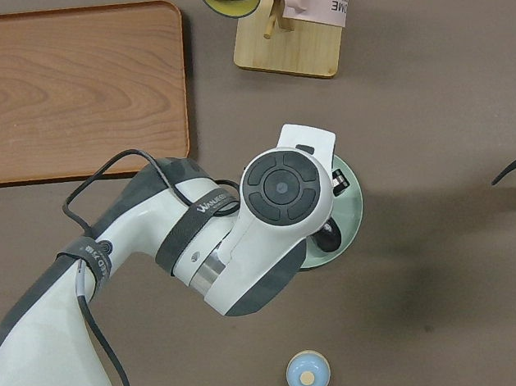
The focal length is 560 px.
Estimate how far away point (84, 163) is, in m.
0.848
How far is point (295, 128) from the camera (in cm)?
65.1
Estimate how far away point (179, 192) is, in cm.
52.5
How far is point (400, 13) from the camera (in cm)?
88.0
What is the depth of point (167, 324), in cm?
83.9
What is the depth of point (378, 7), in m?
0.881
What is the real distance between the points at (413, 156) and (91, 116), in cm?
49.3
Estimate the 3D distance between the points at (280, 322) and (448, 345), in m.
0.252
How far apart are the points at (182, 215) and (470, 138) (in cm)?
50.4
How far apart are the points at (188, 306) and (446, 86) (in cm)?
52.0
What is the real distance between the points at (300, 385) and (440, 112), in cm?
45.8
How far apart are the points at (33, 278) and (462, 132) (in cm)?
68.6
